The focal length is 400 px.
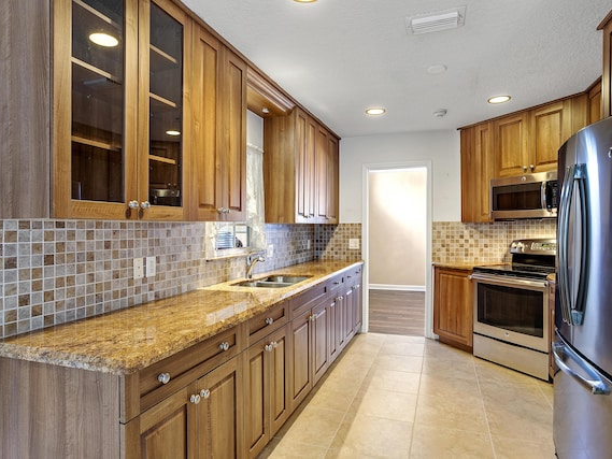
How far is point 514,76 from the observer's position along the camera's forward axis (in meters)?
2.83

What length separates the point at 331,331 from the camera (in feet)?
11.4

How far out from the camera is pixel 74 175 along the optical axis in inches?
53.1

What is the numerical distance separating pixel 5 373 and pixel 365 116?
337cm

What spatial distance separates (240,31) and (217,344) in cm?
162

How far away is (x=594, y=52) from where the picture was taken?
2409 mm

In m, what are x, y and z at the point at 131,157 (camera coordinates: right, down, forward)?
(-0.68, -0.28, 1.56)

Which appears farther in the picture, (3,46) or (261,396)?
(261,396)

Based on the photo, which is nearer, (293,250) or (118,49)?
(118,49)

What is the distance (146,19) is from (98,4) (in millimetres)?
234

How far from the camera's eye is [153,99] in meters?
1.69

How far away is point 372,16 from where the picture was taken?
1.99 metres

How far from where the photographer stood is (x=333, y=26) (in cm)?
209

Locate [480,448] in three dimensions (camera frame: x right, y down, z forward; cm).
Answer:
(101, 127, 232)

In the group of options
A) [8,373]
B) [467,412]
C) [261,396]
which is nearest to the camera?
[8,373]

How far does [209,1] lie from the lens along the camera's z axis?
1.86 metres

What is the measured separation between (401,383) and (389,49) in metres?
2.50

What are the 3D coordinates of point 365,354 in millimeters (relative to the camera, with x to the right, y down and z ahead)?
(589, 1245, 3994)

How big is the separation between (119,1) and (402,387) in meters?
3.08

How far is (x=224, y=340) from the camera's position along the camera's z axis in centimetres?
173

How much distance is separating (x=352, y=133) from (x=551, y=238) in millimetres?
2302

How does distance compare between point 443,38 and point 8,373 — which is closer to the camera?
point 8,373

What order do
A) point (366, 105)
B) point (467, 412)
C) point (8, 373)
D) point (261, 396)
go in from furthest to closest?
point (366, 105)
point (467, 412)
point (261, 396)
point (8, 373)
